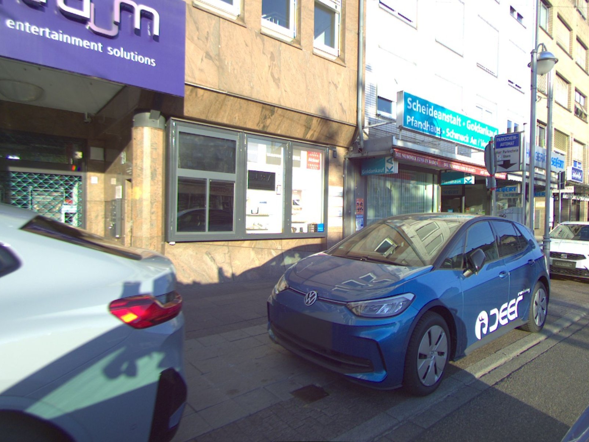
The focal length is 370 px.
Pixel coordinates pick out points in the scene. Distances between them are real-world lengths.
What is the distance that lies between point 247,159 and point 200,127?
1.31 meters

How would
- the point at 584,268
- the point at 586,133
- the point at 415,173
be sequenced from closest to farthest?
the point at 584,268 → the point at 415,173 → the point at 586,133

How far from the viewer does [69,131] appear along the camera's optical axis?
30.1 ft

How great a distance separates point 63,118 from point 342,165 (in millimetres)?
6867

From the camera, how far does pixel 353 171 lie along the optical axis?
9.67 m

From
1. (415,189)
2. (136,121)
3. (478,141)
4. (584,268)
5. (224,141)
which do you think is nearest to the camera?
(136,121)

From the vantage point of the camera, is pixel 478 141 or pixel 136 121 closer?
pixel 136 121

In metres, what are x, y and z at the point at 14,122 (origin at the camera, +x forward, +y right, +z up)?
(8.52, -6.27, 2.12)

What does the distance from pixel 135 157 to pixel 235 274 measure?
9.47ft

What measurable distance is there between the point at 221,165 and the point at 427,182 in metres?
7.91

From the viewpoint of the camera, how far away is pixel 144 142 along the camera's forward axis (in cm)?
653

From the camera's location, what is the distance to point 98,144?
9.54 m

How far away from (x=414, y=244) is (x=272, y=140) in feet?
14.7

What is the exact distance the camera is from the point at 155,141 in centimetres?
658

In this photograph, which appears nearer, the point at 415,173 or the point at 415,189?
the point at 415,189

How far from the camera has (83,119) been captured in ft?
30.4

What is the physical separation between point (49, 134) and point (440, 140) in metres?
11.3

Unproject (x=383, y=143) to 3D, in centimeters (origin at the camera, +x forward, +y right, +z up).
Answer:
(859, 212, 178)

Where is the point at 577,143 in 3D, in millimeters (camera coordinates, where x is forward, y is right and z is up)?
(22113, 17809, 4720)

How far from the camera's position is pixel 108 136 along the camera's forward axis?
9299 mm

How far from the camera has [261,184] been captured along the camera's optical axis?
27.1 ft

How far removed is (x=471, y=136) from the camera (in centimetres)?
1069

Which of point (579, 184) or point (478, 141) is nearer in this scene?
point (478, 141)
